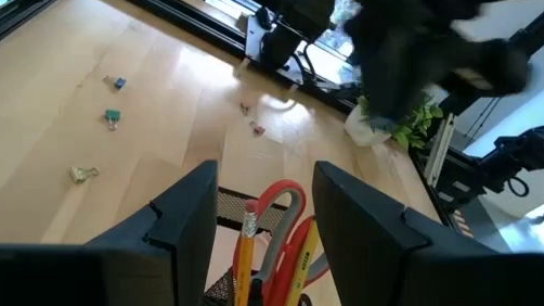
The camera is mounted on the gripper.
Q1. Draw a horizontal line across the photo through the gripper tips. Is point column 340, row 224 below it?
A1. Yep.

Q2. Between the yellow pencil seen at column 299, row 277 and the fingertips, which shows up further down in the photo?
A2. The yellow pencil seen at column 299, row 277.

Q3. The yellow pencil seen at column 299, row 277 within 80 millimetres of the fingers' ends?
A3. Nope.

